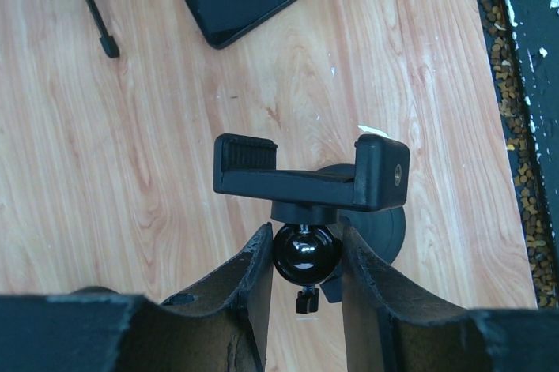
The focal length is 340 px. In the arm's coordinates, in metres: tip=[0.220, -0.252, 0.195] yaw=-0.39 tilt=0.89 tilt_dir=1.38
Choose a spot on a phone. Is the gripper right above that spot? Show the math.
Phone: at (228, 17)
Going straight down, the gripper lands at: (308, 232)
Gap right in the picture ≈ -0.125 m
Gap up in the picture ≈ 0.185 m
Picture right, in the arm's axes = (cos(yaw), sin(yaw)) = (cos(-0.39), sin(-0.39)) = (0.925, -0.380)
Picture up, in the arm's axes = (-sin(yaw), cos(yaw)) = (0.380, 0.925)
Move = gap right * picture right + gap up * picture up = -0.125 * (0.925, -0.380) + 0.185 * (0.380, 0.925) = (-0.045, 0.219) m
Goal = tip + move = (0.220, -0.252) + (-0.045, 0.219) = (0.175, -0.033) m
Distance to move = sqrt((-0.045)^2 + 0.219^2) = 0.224 m
Lined up (within 0.02 m)? 0.224 >= 0.02, so no
